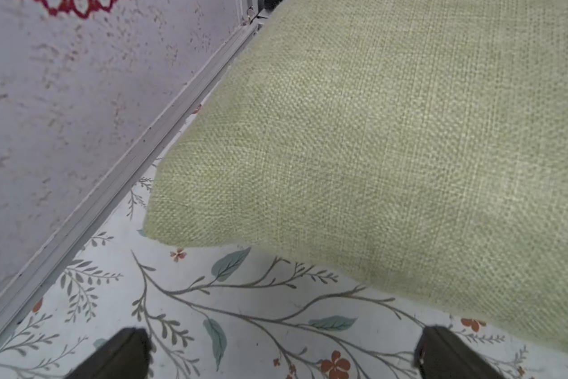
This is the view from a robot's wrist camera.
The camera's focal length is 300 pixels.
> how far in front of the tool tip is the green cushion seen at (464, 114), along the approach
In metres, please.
0.043 metres
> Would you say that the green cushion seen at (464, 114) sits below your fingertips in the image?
no
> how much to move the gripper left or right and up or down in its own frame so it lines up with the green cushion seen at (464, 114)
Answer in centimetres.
6.2 centimetres right / 5.7 centimetres up
